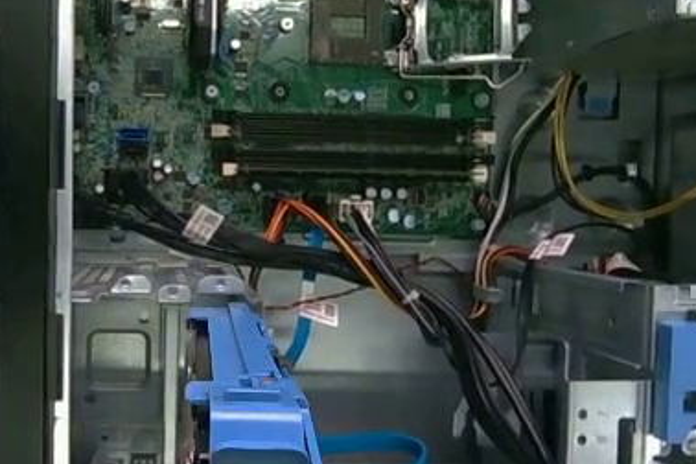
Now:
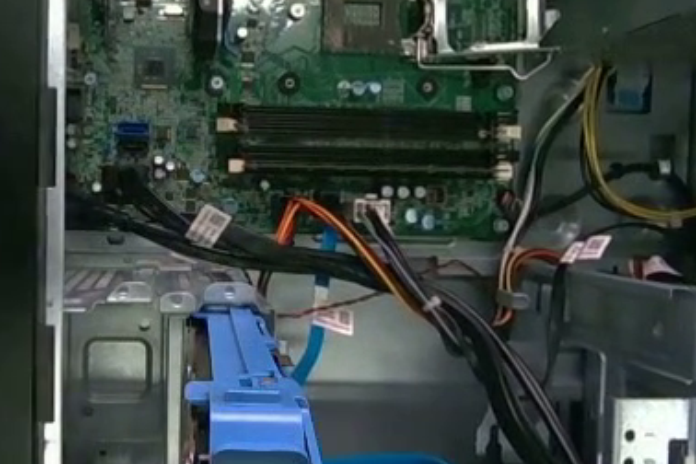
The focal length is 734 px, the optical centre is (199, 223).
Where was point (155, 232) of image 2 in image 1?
[154, 231]
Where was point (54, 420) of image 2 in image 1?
[62, 399]
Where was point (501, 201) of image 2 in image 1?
[478, 202]
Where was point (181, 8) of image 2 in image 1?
[178, 21]
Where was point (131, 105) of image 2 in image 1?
[132, 112]
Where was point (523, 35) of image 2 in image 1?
[498, 47]
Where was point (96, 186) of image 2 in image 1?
[99, 188]
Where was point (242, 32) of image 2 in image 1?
[235, 43]
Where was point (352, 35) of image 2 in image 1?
[338, 47]
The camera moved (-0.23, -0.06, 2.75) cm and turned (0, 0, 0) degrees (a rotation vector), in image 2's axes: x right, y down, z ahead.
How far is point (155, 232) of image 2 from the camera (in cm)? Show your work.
In image 1: (154, 231)
Lens distortion: small
Corrected for the turn = (154, 231) rotated by (0, 0, 0) degrees = (154, 231)
Shift in x = 154 - 155 = -1 px, too small to triangulate
Estimated depth ≈ 33.2 cm
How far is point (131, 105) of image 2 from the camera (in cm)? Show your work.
In image 1: (132, 112)
Lens distortion: small
Corrected for the turn = (132, 112) rotated by (0, 0, 0) degrees = (132, 112)
Shift in y = 112 - 105 = 7 px, too small to triangulate
Estimated depth ≈ 38.5 cm
